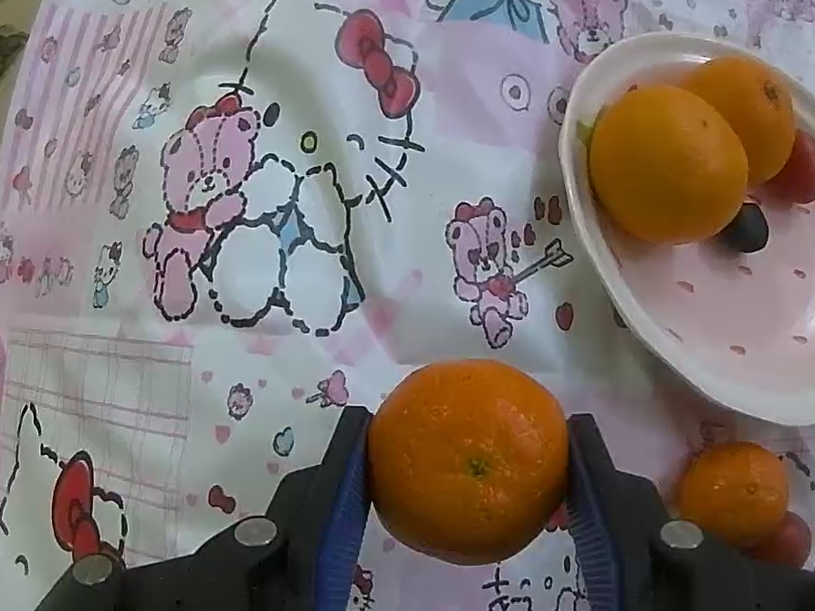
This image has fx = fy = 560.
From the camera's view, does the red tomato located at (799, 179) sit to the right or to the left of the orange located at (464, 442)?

right

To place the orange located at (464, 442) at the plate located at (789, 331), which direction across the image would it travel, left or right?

right

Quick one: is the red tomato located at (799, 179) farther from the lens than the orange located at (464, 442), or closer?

farther

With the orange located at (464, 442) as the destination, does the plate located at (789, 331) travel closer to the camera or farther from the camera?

closer

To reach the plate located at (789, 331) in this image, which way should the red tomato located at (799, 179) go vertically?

down

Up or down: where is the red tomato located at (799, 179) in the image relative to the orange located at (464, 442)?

up

